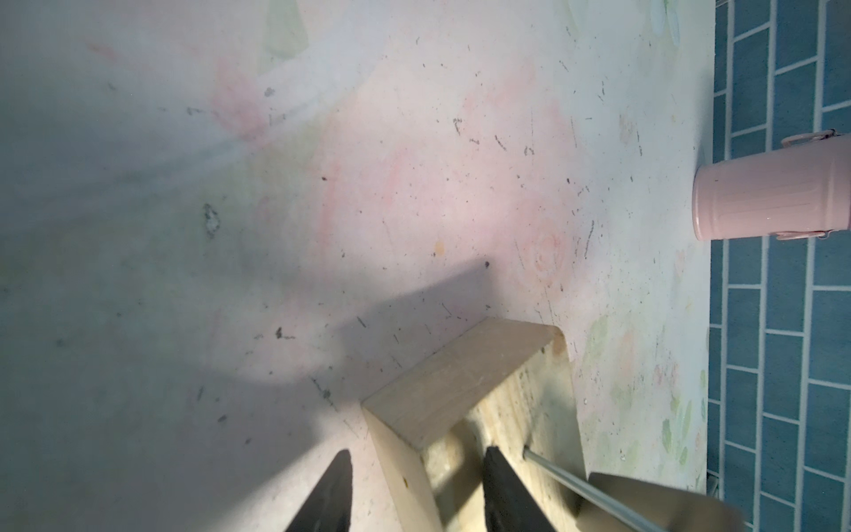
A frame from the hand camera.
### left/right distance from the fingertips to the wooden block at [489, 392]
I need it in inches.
right 0.9 in

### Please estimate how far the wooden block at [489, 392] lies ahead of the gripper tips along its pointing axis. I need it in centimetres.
around 0.8 cm

